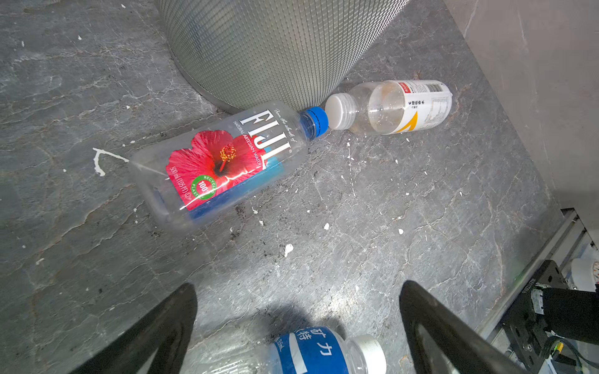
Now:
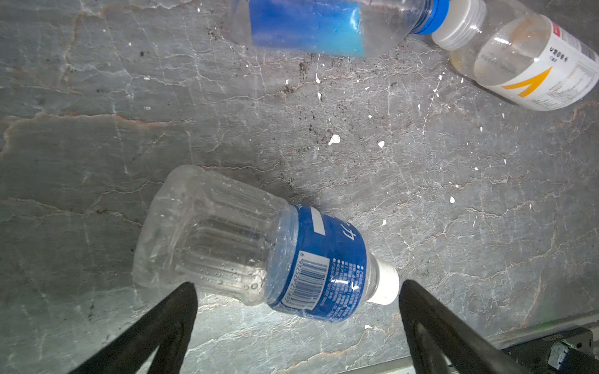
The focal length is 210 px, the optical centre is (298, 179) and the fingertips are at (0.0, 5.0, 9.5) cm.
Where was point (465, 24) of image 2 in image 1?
[344, 113]
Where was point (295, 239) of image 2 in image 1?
out of view
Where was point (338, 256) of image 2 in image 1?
out of view
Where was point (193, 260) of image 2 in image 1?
out of view
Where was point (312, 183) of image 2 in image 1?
[286, 297]
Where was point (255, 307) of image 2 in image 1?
out of view
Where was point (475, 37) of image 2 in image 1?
[357, 114]
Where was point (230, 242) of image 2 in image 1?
out of view
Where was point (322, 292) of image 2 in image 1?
out of view
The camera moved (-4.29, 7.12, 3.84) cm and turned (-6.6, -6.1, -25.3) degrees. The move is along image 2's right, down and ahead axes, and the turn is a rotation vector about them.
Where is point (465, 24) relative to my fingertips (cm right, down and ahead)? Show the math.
In image 1: (344, 113)
Lens distortion: small
With the camera's turn undone = (344, 113) rotated by (6.6, 6.1, 25.3) degrees = (401, 117)
Parallax in y = 117 − 24 = 93 px
Pixels from centre = 117 − 179 = -62 px
Depth = (focal length × move down − pixels from centre × move ahead) ÷ parallax = (210 × 7.12 − (-62) × 3.84) ÷ 93 = (1495.2 − (-238.08)) ÷ 93 = 1733.28 ÷ 93 = 18.6 cm
Right of the camera ≈ 14.8 cm
Down from the camera ≈ -12.9 cm
From the fingertips = (right, down, depth) − fingertips = (14.8, -12.9, 18.6) − (0.0, 5.0, 9.5) = (14.8, -17.9, 9.1) cm
Is that point where the fingertips would close? no
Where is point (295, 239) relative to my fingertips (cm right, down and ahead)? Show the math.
In image 1: out of view, so can't triangulate
Estimated depth ≈ 11.3 cm
Right of the camera ≈ -0.2 cm
Down from the camera ≈ 3.0 cm
From the fingertips = (right, down, depth) − fingertips = (-0.2, 3.0, 11.3) − (0.0, 5.0, 9.5) = (-0.2, -2.0, 1.8) cm
Is that point where the fingertips would close? no
